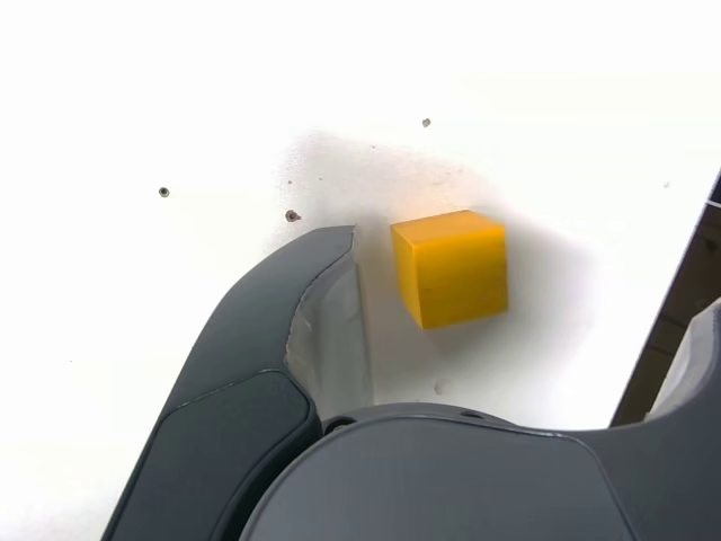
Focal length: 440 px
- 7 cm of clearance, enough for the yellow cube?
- Yes.
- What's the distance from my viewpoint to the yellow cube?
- ~18.8 cm.
